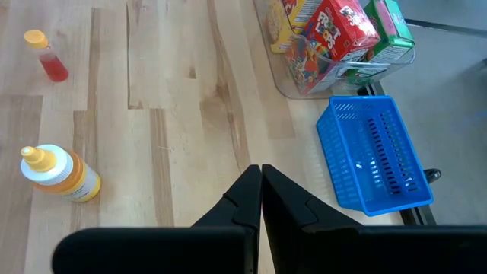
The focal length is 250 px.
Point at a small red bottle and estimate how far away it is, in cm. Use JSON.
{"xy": [36, 39], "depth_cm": 23.4}
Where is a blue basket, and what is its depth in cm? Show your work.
Pixel: (381, 186)
Edges: (328, 165), (410, 141)
Size in the image = sqrt((410 - 328)**2 + (165 - 141)**2) = 85 px
True size ~ 11.7 cm
Distance = focal length * true size / size in the image = 250 * 11.7 / 85 = 34.4 cm
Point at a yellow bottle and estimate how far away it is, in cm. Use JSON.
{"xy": [62, 175], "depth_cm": 18.0}
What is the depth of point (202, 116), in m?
0.326
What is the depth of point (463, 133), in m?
1.834
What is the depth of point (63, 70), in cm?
28.3
